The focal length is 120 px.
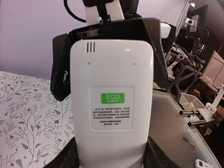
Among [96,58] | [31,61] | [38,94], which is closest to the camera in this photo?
[96,58]

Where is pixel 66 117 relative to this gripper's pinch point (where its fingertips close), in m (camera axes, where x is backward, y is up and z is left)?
(-0.340, -0.087, 0.177)

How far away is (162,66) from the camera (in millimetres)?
83

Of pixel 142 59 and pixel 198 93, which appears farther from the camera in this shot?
pixel 198 93

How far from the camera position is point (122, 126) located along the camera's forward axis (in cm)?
7.8

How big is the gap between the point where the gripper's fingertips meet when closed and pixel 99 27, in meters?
0.123

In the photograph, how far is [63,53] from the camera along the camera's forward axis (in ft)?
0.361

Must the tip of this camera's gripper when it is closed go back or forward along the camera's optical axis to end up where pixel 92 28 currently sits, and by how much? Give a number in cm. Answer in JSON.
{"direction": "forward", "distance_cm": 4.9}

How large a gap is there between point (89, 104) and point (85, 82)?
0.047 ft

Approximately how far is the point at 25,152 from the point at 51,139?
0.330ft

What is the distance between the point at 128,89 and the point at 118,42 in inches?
1.21

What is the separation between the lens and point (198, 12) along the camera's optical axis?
523 millimetres

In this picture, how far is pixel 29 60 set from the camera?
1.838ft

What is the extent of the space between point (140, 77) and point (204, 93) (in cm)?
373.0

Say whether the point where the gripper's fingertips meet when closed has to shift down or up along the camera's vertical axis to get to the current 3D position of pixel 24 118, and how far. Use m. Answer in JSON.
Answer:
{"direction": "down", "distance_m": 0.082}

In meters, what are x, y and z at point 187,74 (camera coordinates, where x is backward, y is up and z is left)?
(-1.550, 0.113, -1.161)

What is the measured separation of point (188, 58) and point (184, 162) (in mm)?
578

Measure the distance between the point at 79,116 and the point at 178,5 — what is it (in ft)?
2.683

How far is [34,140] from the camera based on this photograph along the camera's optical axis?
0.300 meters

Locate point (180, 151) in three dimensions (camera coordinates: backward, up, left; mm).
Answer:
(-440, -330, -337)

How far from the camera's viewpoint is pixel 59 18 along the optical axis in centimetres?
49.1

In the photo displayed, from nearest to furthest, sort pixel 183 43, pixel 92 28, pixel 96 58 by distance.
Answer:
pixel 96 58 < pixel 92 28 < pixel 183 43

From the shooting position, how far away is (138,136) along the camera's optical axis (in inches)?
3.10

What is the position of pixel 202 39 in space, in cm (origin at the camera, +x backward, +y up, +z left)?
(-50.1, 23.6, -50.6)

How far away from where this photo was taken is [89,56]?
0.073 metres

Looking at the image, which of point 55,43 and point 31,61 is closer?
point 55,43
